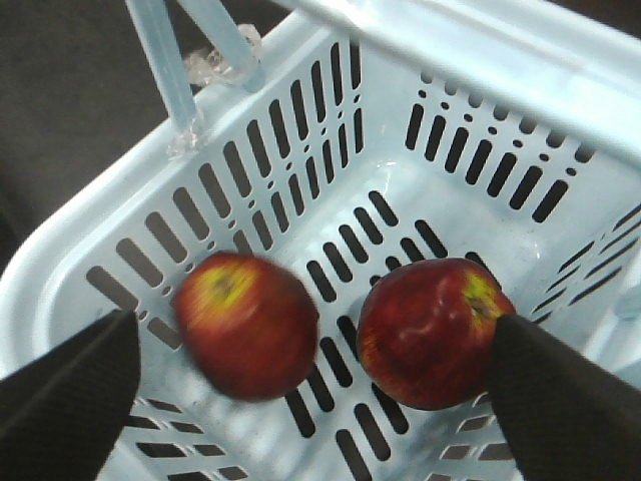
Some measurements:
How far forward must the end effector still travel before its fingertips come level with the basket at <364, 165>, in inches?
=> 10.0 in
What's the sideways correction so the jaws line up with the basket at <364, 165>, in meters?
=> Right 0.034 m
